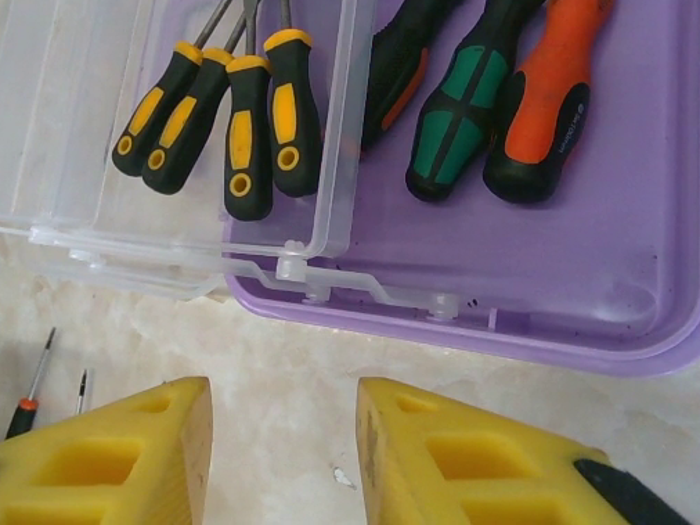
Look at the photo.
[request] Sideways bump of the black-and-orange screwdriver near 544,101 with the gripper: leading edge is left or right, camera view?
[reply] Right.
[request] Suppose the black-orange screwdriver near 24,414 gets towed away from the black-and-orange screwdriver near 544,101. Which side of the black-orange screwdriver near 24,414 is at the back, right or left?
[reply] Right.
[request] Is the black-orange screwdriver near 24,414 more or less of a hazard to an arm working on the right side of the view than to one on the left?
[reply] Less.
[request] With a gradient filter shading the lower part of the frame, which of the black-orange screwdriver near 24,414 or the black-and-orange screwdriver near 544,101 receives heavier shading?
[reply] The black-orange screwdriver.
